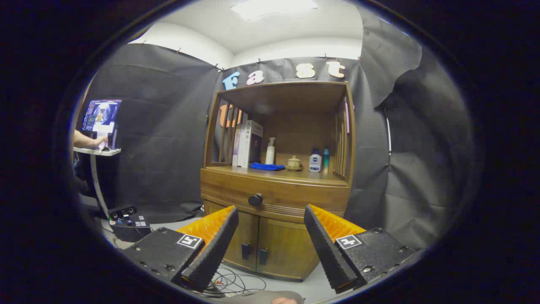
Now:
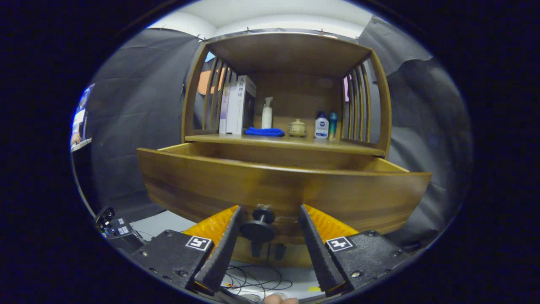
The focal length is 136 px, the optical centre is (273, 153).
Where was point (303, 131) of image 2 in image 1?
[297, 167]
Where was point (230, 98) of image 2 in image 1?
[240, 138]
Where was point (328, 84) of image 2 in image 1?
[322, 121]
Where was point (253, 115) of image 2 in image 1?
[260, 152]
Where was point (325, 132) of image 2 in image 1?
[317, 167]
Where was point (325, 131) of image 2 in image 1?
[318, 165]
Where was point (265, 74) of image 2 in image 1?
[270, 116]
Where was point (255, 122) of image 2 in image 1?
[262, 158]
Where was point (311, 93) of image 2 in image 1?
[307, 131]
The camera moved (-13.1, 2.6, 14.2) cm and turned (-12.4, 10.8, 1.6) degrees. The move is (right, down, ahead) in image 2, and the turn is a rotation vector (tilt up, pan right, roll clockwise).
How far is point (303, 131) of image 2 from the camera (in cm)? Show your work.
Match in image 1: (297, 167)
Lens distortion: small
Corrected for the turn = (297, 167) rotated by (12.4, -10.8, -1.6) degrees = (271, 137)
Shift in x = 271 - 303 = -32 px
Pixels from centre = 271 - 273 = -2 px
Depth = (focal length · move right - pixels from centre · move ahead) / shift = (136 · (-13.1) - (-2) · 14.2) / (-32) = (-1781.6 - (-28.4)) / (-32) = -1753.2 / (-32) = 54.8 cm
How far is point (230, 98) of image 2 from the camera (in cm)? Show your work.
Match in image 1: (240, 138)
Lens distortion: too large to triangulate
Depth by eye ≈ 46.4 cm
